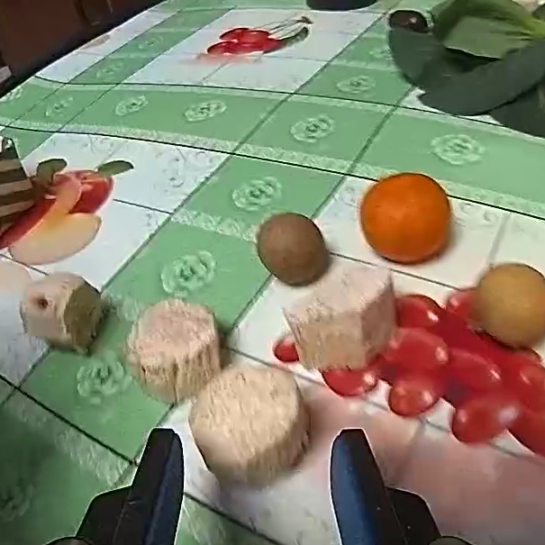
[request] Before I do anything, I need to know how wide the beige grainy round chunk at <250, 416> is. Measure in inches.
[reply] 1.1 inches.
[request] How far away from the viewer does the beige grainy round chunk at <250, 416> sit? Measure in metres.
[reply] 0.132 metres.
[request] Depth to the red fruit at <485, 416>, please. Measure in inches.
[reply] 5.4 inches.
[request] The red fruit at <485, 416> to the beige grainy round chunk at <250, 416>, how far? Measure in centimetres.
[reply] 6.3 centimetres.
